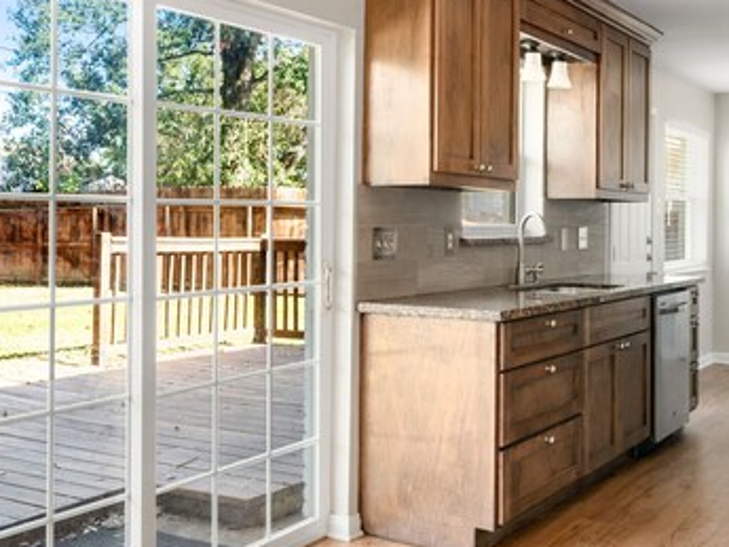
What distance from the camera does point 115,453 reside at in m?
2.82

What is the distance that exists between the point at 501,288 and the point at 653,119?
2.85 metres

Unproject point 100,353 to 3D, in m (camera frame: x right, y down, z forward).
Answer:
(-0.76, 0.23, 2.76)

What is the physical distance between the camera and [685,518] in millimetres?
3723

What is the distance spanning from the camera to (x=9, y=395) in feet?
8.21

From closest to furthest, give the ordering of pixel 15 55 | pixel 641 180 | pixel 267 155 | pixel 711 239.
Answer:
pixel 15 55 < pixel 267 155 < pixel 641 180 < pixel 711 239

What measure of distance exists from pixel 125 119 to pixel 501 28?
1.72 meters

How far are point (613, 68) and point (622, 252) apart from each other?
5.35 feet

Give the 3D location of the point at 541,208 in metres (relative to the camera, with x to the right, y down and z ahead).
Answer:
(0.98, -0.36, 4.96)

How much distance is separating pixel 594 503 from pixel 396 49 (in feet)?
6.92

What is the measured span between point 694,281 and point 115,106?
12.3 ft

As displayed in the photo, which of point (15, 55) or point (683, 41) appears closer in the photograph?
point (15, 55)

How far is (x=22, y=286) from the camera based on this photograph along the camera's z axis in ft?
8.26

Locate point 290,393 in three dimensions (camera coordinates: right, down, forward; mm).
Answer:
(-265, 438, 3405)

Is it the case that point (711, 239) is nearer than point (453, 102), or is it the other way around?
point (453, 102)

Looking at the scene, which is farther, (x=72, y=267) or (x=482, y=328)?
(x=482, y=328)

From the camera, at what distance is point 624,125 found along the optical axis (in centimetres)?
504

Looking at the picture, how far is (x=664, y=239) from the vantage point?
686cm

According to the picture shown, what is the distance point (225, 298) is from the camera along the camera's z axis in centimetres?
315

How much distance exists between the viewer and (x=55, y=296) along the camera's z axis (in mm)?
2613

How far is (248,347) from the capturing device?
10.6ft

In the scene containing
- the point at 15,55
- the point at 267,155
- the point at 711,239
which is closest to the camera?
the point at 15,55

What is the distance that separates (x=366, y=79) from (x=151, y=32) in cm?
100
